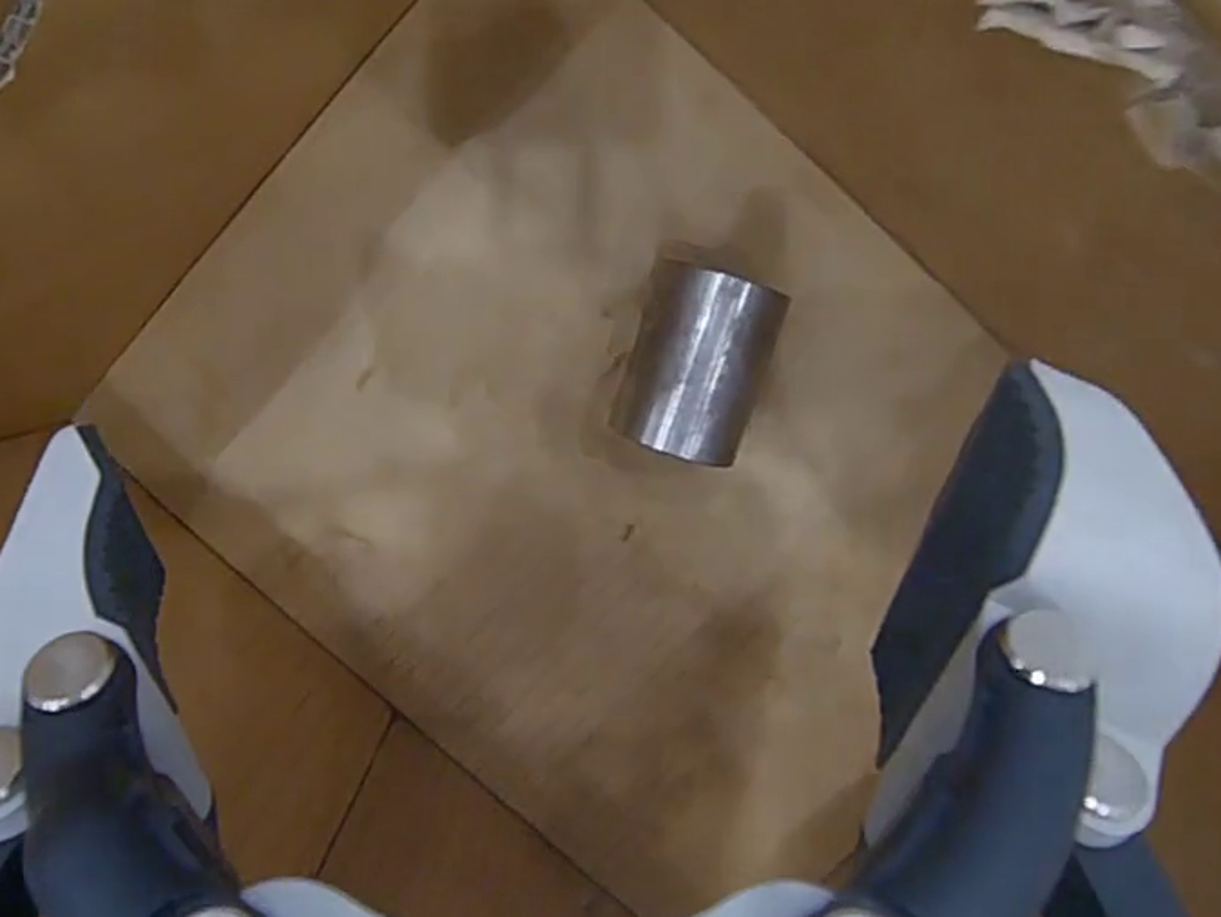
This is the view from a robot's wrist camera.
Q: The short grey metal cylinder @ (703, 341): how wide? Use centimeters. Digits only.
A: 4
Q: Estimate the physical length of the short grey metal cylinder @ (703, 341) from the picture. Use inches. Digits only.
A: 2
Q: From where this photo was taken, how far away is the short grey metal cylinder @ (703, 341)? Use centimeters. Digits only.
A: 24
